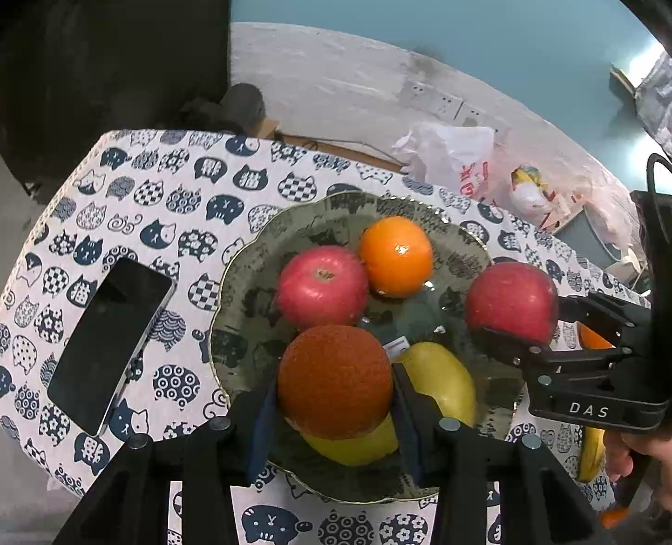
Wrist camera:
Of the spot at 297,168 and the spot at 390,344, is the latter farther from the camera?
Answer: No
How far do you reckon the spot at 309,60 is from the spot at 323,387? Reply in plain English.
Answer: It comes to 32.2 inches.
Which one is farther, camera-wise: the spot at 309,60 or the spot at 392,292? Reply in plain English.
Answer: The spot at 309,60 sits farther back.
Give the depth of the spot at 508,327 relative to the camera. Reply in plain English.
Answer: I'd say 5.8 inches.
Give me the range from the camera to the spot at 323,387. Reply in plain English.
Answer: Roughly 3.5 inches from the viewpoint.
